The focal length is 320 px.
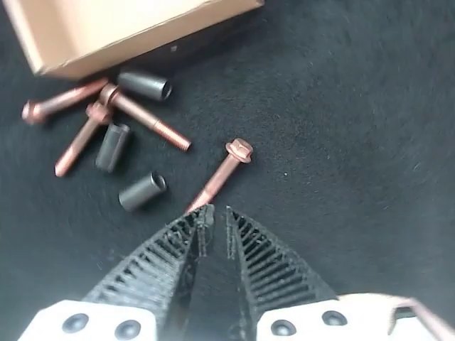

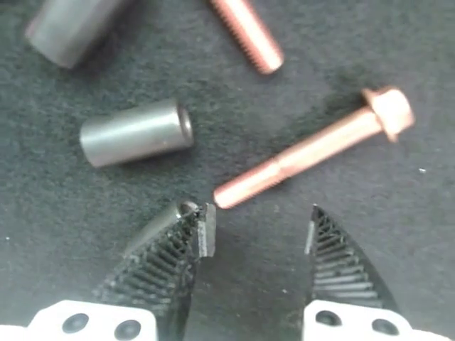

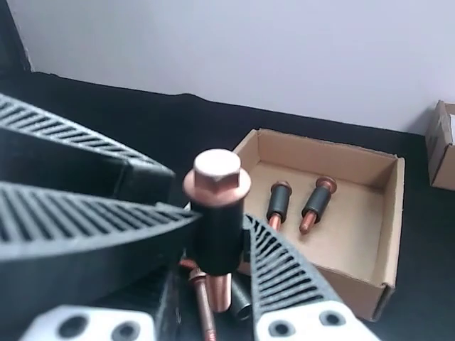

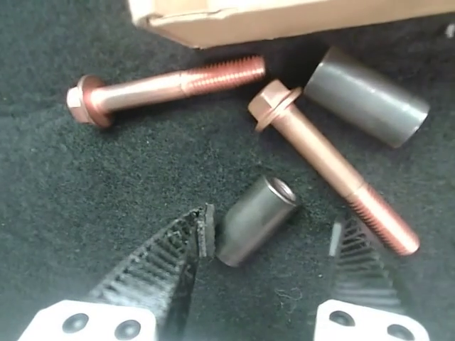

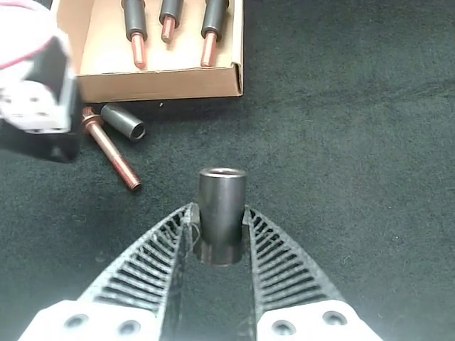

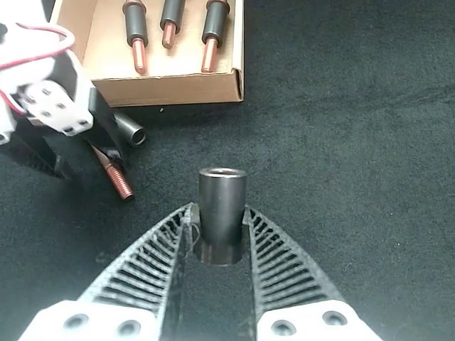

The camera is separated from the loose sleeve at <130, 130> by 249 mm.
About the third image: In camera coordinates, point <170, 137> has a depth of 429 mm.
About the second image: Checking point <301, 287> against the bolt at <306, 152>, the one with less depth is the bolt at <306, 152>.
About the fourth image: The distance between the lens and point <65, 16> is 148 mm.
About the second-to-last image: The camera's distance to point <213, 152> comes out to 253 mm.
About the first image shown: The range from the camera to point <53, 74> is 223 mm.
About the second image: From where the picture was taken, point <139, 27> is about 114 mm away.
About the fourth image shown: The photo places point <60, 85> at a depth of 155 mm.
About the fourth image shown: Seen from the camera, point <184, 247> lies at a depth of 103 mm.
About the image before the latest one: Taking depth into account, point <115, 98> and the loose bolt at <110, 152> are 47 mm apart.
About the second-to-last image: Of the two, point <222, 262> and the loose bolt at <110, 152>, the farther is the loose bolt at <110, 152>.
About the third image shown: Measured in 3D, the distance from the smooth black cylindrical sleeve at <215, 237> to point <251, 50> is 385 mm.
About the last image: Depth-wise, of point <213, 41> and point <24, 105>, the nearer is point <24, 105>.
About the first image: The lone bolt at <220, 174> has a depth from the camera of 232 mm.
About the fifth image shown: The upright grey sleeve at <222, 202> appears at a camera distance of 122 mm.
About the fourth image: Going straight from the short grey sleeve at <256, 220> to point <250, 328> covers 64 mm.
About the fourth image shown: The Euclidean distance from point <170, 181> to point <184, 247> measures 50 mm.
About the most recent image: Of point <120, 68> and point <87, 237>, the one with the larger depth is point <120, 68>.
